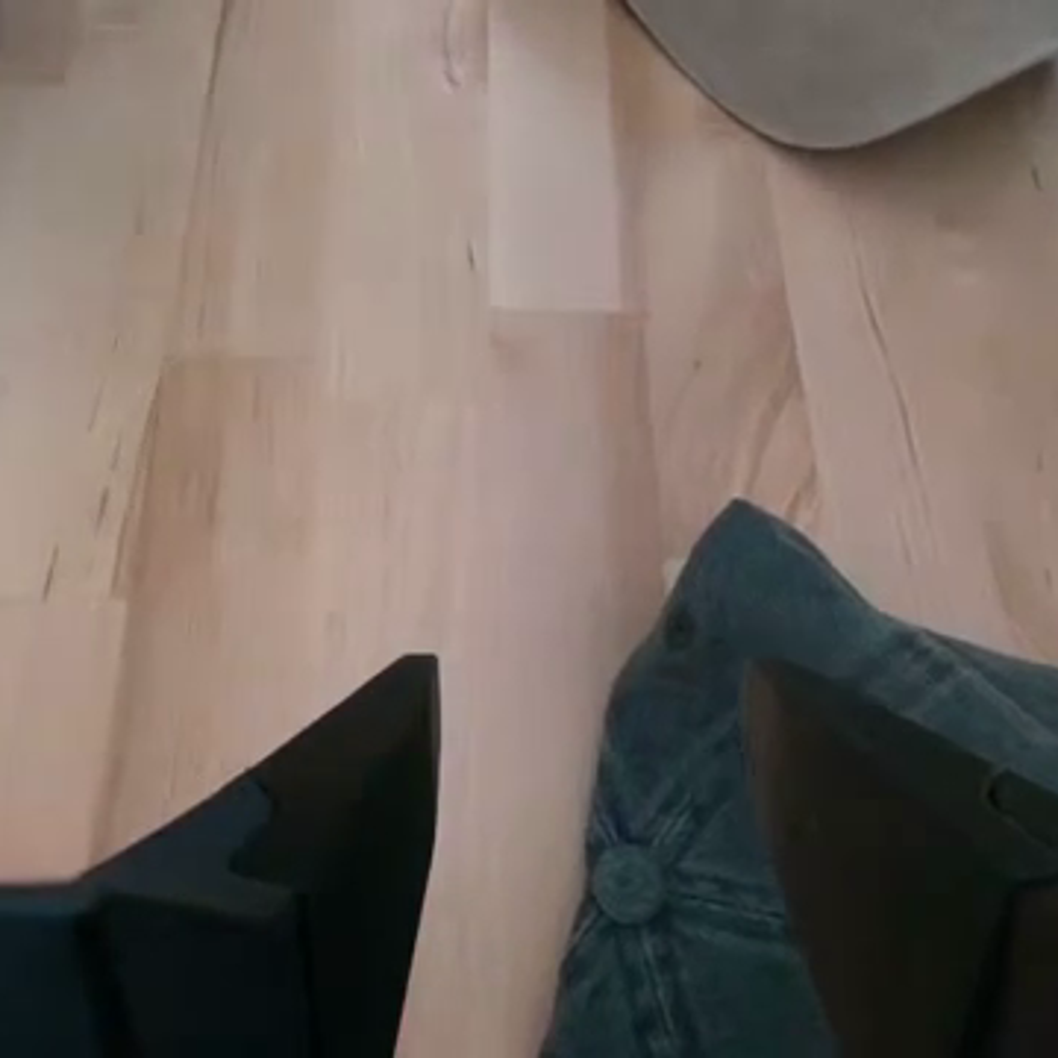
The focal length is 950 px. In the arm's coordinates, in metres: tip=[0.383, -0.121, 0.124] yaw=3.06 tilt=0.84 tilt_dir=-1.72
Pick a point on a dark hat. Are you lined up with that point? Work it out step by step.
Dark hat: pixel (689, 985)
Where the gripper would land if it went straight down: (517, 874)
Error right in the picture: about 0.037 m
Error up in the picture: about -0.024 m
Picture right, in the arm's axes = (cos(yaw), sin(yaw)) = (cos(3.06), sin(3.06)) = (-0.997, 0.082)
Picture up, in the arm's axes = (-sin(yaw), cos(yaw)) = (-0.082, -0.997)
Move = error right * picture right + error up * picture up = 0.037 * (-0.997, 0.082) + (-0.024) * (-0.082, -0.997) = (-0.035, 0.027) m
Target = tip + move = (0.383, -0.121) + (-0.035, 0.027) = (0.348, -0.094) m
Distance to move = sqrt((-0.035)^2 + 0.027^2) = 0.044 m
Lined up (within 0.02 m)? 0.044 >= 0.02, so no
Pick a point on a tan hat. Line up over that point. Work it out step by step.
Tan hat: pixel (827, 72)
Where the gripper would land if it went straight down: (517, 874)
Error right in the picture: about 0.098 m
Error up in the picture: about 0.240 m
Picture right, in the arm's axes = (cos(yaw), sin(yaw)) = (cos(3.06), sin(3.06)) = (-0.997, 0.082)
Picture up, in the arm's axes = (-sin(yaw), cos(yaw)) = (-0.082, -0.997)
Move = error right * picture right + error up * picture up = 0.098 * (-0.997, 0.082) + 0.240 * (-0.082, -0.997) = (-0.117, -0.231) m
Target = tip + move = (0.383, -0.121) + (-0.117, -0.231) = (0.266, -0.352) m
Distance to move = sqrt((-0.117)^2 + (-0.231)^2) = 0.259 m
Lined up before moving (within 0.02 m)? 0.259 >= 0.02, so no
